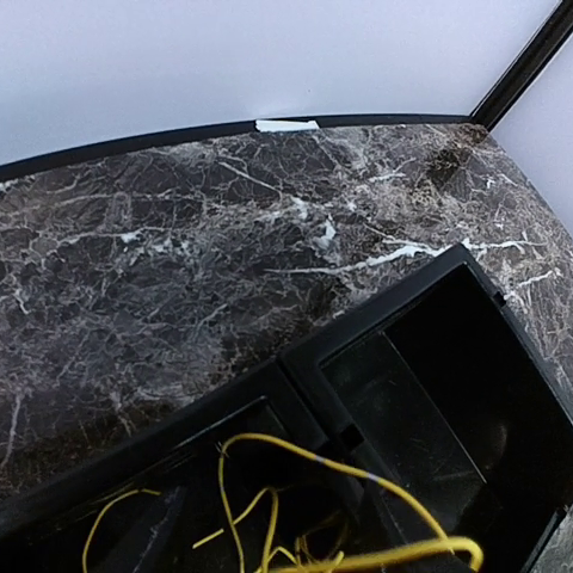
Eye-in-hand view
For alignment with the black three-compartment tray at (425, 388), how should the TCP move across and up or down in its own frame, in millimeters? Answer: 92 mm to the right, 62 mm down.
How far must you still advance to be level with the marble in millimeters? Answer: 112 mm.
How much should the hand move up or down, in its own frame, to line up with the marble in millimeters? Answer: 3 mm up.
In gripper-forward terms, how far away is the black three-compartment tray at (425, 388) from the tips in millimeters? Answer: 124 mm.
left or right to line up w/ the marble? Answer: Left.
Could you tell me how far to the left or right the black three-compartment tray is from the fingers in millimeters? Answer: 92 mm to the right.
